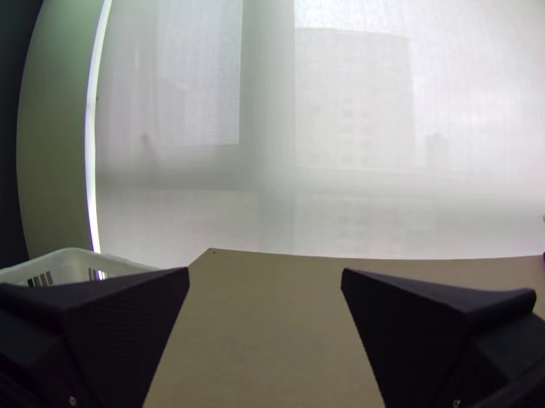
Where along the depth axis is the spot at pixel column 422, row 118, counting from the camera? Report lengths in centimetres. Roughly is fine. 52 centimetres.
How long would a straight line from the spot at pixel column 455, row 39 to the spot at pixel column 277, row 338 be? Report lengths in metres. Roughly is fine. 0.79 metres.
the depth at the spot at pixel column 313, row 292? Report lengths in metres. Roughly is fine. 0.40 metres.
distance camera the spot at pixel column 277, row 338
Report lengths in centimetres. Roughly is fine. 29 centimetres.
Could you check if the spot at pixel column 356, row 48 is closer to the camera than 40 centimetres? No.
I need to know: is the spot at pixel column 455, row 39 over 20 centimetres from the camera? Yes.
